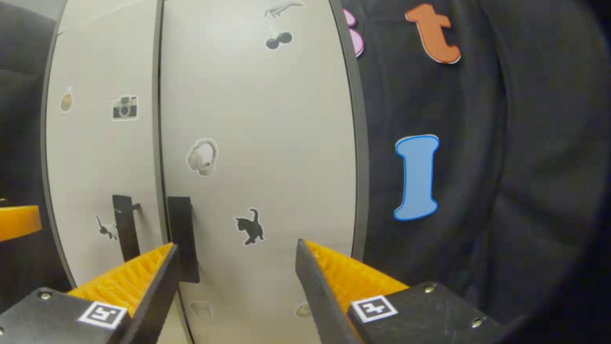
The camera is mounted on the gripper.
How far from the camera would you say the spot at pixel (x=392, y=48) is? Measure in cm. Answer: Approx. 72.5 cm
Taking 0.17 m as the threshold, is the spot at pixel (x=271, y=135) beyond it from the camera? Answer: Yes
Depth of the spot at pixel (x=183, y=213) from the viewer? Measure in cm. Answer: Approx. 30.2 cm
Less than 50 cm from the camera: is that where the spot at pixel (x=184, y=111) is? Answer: Yes
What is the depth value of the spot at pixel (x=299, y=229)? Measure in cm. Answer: Approx. 32.1 cm
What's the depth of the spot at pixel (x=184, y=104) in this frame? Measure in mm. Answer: Approx. 292 mm
